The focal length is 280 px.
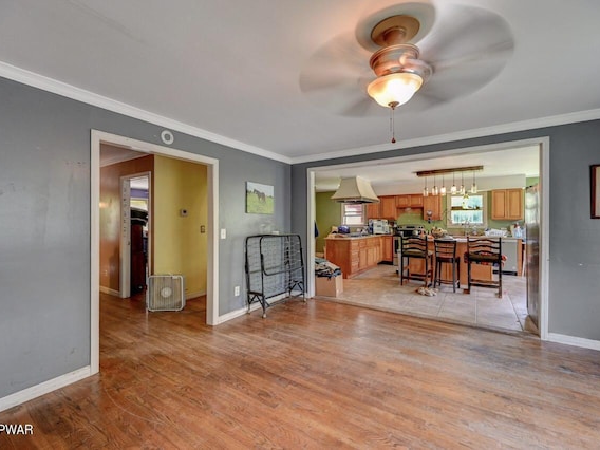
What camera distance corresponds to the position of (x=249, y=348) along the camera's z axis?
2.82 metres

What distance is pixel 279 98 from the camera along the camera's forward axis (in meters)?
2.46

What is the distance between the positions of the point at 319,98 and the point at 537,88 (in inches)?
70.5

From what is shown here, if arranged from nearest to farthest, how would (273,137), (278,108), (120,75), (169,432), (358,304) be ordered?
(169,432)
(120,75)
(278,108)
(273,137)
(358,304)

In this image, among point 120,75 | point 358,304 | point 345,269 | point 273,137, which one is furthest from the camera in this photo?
point 345,269

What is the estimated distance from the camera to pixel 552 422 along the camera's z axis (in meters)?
1.82

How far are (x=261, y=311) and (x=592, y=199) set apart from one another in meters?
3.99

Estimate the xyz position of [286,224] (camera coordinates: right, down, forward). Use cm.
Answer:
(-24, -1, 483)

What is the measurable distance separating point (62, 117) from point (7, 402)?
2.12m

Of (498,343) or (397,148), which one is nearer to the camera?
(498,343)

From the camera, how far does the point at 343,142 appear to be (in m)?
3.88

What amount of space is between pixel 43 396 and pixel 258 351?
1667 millimetres

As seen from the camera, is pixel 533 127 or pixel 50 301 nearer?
pixel 50 301

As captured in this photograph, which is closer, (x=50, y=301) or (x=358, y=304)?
(x=50, y=301)

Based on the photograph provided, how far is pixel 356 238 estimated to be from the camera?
21.1ft

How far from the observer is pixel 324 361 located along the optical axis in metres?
2.56

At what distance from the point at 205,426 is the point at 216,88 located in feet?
8.04

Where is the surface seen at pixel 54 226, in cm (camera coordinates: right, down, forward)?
(-192, 1, 210)

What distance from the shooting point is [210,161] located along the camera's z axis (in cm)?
341

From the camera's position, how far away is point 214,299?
345 centimetres

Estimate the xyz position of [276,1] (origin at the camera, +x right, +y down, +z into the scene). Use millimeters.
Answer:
(-121, -1108, 1369)

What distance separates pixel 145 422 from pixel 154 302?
2489mm

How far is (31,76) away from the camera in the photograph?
1.97m
